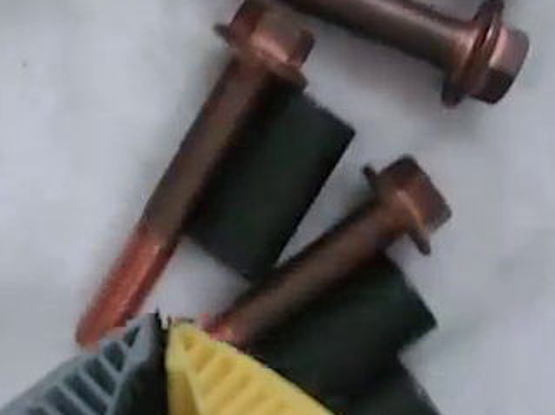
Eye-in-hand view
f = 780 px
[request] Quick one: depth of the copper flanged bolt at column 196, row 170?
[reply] 15 centimetres
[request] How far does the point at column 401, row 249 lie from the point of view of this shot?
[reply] 17 centimetres
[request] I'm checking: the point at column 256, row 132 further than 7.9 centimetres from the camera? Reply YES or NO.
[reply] YES
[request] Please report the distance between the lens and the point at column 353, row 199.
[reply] 17 centimetres
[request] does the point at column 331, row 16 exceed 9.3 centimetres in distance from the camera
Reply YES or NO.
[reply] YES
